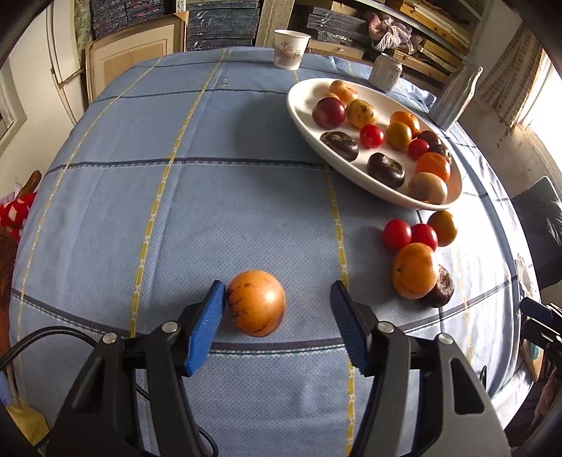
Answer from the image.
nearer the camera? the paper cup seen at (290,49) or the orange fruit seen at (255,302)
The orange fruit
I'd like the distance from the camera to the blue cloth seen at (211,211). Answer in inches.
Roughly 6.7 inches
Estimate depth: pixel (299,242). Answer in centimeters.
Roughly 16.9 centimeters
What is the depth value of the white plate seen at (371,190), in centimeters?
Roughly 17.4 centimeters
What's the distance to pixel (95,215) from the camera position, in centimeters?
Roughly 14.8 centimeters
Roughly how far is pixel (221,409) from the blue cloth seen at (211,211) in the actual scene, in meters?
Roughly 0.150 meters
